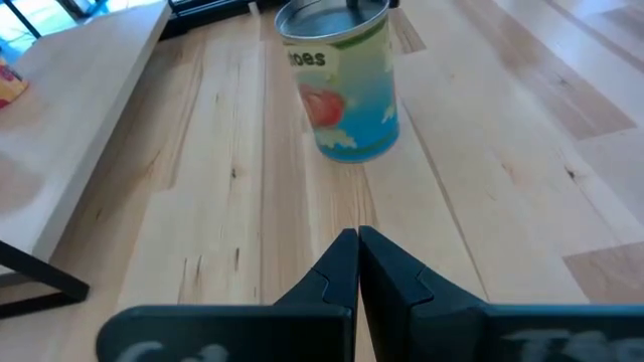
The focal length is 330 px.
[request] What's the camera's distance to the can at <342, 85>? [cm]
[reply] 20.2 cm
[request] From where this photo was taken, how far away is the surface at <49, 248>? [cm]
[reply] 20.0 cm
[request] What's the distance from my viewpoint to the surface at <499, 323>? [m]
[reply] 0.035 m
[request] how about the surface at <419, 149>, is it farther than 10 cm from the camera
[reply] yes
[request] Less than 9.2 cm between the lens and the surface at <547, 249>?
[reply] no
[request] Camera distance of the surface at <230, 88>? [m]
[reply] 0.349 m
